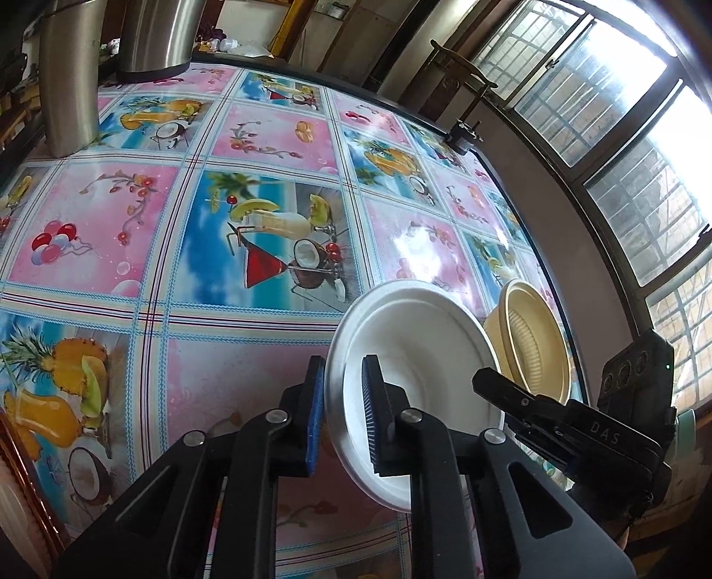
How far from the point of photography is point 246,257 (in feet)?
0.569

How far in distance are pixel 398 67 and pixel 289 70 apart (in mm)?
1548

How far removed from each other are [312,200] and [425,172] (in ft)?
0.728

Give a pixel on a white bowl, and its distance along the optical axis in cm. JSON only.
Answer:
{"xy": [418, 352], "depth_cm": 17.7}

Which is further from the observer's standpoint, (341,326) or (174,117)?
(174,117)

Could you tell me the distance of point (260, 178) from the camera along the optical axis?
21.2 centimetres

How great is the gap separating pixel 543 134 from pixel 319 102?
1.523m

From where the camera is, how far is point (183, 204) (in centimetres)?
17.0

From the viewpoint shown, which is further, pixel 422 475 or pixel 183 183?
pixel 183 183

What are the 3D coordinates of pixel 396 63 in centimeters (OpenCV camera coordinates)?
(36.7, -153.1, 134.2)

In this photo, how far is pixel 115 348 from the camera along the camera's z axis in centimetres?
11.1

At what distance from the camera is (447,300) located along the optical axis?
6.51 inches

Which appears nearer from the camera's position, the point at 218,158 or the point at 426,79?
the point at 218,158

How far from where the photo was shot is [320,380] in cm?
10.2

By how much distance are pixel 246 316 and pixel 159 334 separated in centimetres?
5.4

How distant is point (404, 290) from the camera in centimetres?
15.3

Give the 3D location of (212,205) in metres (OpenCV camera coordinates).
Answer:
(-0.096, -0.064, 0.180)

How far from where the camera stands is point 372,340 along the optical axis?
0.159 metres

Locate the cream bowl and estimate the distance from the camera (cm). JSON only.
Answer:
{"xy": [532, 339], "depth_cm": 26.1}

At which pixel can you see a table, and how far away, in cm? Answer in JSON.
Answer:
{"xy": [147, 232], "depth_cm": 14.9}
